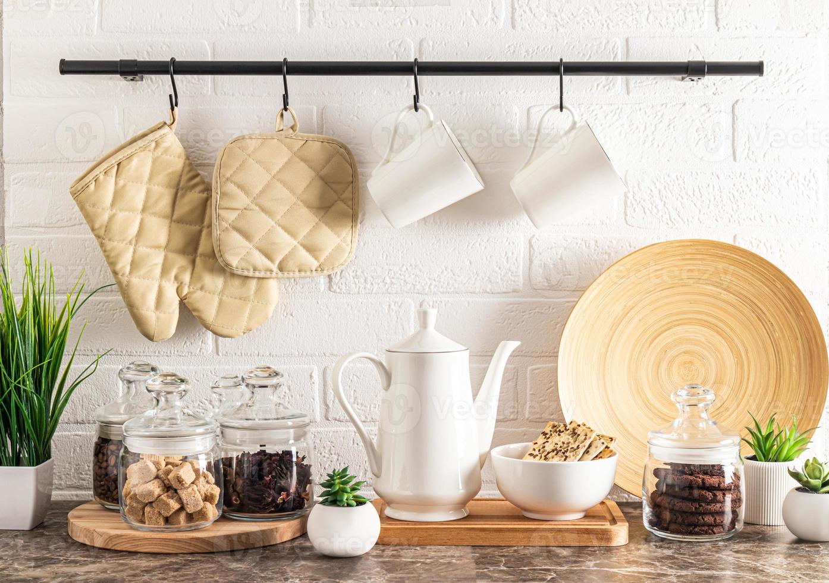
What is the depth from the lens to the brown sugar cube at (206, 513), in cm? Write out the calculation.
Opposite edges: (191, 513), (218, 513)
Physical span across the line of sight ≈ 3.3 cm
Apparent span = 218 - 191 = 27 px
Focal length ≈ 740 px
Depth = focal length * physical span / apparent span = 740 * 3.3 / 27 = 90.4 cm
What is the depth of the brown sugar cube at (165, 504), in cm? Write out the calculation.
Opposite edges: (157, 510), (178, 494)
Physical span across the line of sight ≈ 3.2 cm
Apparent span = sqrt((178 - 157)^2 + (510 - 494)^2) = 26 px
Depth = focal length * physical span / apparent span = 740 * 3.2 / 26 = 91.1 cm
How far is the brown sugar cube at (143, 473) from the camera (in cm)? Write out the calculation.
Opposite edges: (126, 481), (154, 465)
Physical span across the line of sight ≈ 4.0 cm
Apparent span = sqrt((154 - 126)^2 + (481 - 465)^2) = 32 px
Depth = focal length * physical span / apparent span = 740 * 4.0 / 32 = 92.5 cm
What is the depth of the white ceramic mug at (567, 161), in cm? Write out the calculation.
Opposite edges: (542, 115), (595, 207)
Physical span across the line of sight ≈ 14.6 cm
Apparent span = sqrt((595 - 542)^2 + (207 - 115)^2) = 106 px
Depth = focal length * physical span / apparent span = 740 * 14.6 / 106 = 101.9 cm
